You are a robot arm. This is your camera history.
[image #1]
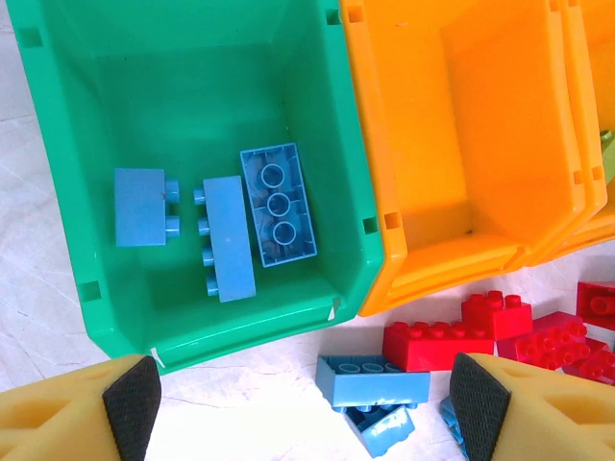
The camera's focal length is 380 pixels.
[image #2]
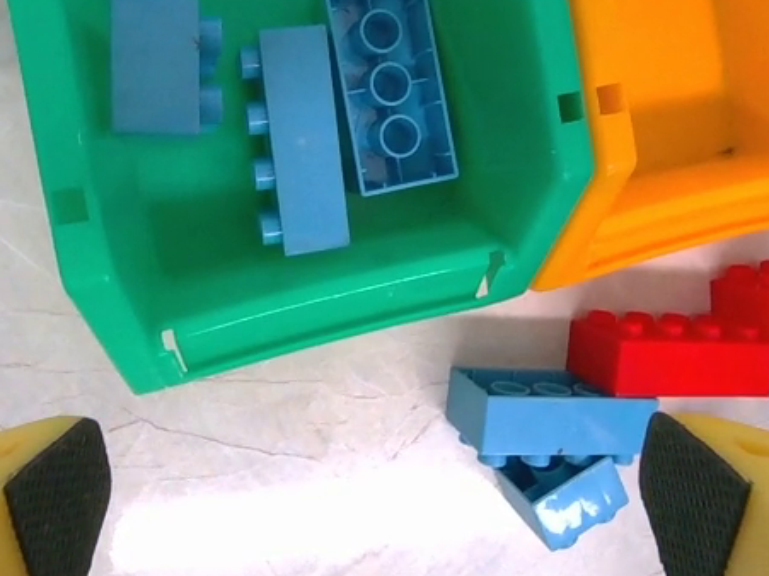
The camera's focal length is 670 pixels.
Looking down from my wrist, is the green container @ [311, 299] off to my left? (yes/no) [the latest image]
Yes

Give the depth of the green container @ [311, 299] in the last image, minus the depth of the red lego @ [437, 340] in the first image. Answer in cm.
-5.2 cm

